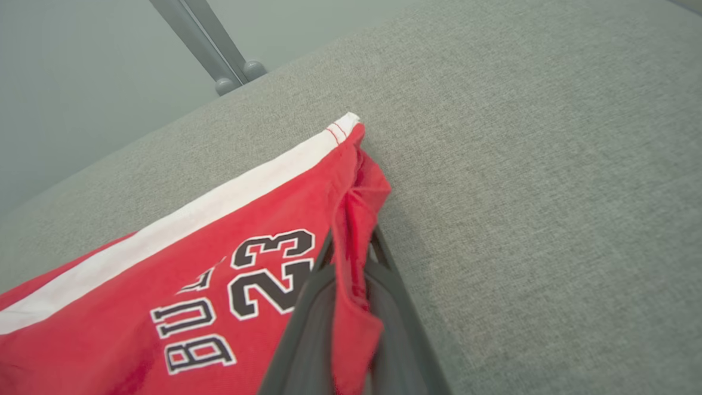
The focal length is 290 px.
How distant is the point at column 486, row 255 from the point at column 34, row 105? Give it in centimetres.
about 71.6 centimetres
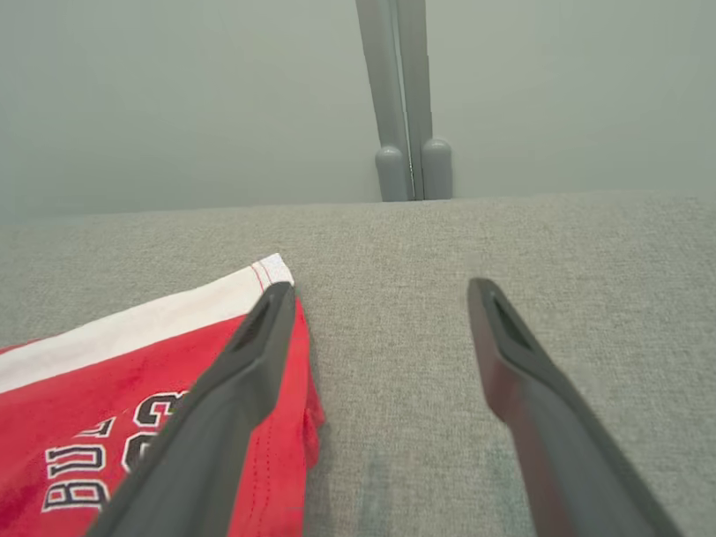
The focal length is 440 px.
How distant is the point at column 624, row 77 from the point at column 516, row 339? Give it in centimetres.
about 49.3 centimetres
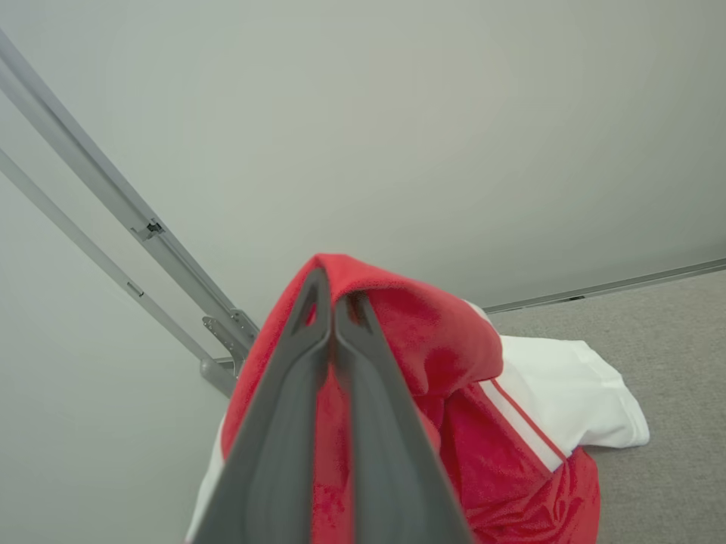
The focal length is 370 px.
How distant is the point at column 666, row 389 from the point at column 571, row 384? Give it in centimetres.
about 7.3 centimetres
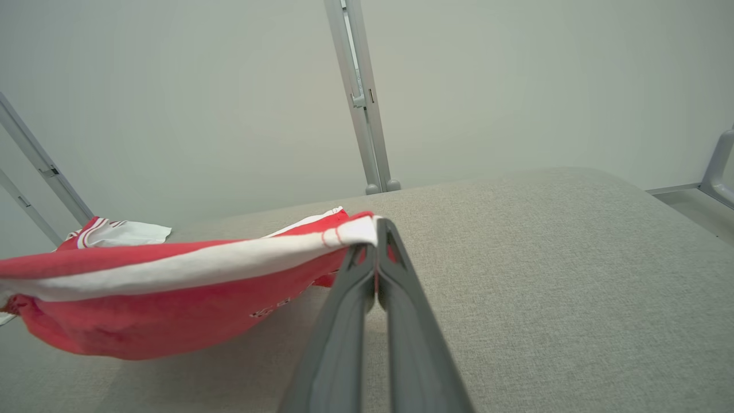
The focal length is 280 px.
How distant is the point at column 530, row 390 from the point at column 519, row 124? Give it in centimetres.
about 65.3 centimetres
